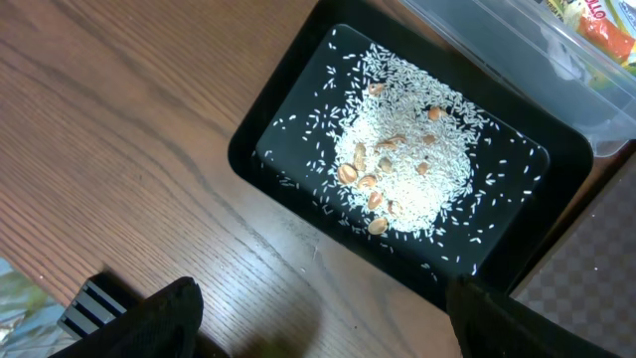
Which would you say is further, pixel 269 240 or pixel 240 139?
pixel 269 240

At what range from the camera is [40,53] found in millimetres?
343

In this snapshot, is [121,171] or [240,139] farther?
[121,171]

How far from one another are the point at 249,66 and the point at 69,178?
0.230 metres

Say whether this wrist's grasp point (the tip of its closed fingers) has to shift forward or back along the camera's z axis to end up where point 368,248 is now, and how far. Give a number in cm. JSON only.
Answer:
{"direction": "forward", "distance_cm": 22.1}

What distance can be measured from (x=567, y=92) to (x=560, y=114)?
0.021 metres

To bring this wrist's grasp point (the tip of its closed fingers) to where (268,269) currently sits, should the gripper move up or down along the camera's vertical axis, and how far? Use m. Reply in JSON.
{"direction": "down", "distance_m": 0.059}

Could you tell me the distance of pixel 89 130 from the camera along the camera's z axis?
0.341 metres

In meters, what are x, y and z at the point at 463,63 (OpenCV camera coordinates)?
(0.127, -0.103, 0.284)

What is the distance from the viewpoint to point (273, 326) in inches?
13.02

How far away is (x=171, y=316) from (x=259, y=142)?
25.4 cm

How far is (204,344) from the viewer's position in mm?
337

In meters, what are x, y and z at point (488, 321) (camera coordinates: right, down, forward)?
(0.037, 0.031, 0.070)

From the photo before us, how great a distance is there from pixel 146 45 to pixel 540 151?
0.407 m

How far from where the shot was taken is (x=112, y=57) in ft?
1.105

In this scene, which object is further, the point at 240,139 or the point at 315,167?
the point at 315,167

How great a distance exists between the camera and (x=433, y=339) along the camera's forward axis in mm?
318

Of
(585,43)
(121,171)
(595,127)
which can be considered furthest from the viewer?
(121,171)

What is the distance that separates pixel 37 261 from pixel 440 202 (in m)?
0.434

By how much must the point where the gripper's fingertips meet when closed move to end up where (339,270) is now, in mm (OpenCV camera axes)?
(20, 58, 229)

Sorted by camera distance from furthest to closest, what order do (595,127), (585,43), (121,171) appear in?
(121,171)
(595,127)
(585,43)

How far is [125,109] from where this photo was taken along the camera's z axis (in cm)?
33.7

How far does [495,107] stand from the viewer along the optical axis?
0.980 ft

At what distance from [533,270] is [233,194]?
30.0 centimetres

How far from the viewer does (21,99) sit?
13.63 inches

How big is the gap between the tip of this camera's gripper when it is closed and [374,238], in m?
0.228

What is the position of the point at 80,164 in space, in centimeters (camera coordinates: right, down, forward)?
(-25.7, -1.6, 34.2)
